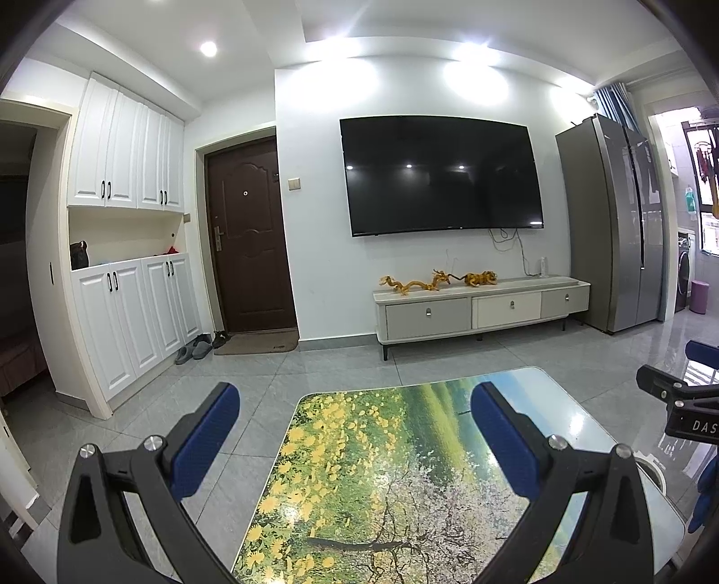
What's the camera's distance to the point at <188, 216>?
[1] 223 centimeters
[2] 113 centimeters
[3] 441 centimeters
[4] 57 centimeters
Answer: [1]
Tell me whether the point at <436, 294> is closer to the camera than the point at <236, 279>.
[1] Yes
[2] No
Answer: [1]
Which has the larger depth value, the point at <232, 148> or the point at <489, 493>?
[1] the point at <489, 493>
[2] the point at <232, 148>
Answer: [2]
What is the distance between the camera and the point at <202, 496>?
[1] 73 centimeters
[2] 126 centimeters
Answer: [1]
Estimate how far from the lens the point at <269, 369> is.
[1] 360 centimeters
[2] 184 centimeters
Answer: [2]
